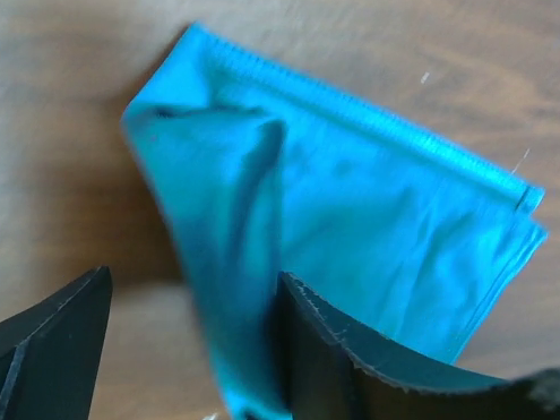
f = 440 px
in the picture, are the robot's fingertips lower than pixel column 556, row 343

no

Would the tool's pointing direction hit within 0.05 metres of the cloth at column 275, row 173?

yes

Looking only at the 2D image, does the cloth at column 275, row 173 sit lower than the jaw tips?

no

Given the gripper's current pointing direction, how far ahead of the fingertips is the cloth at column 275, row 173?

1.3 inches

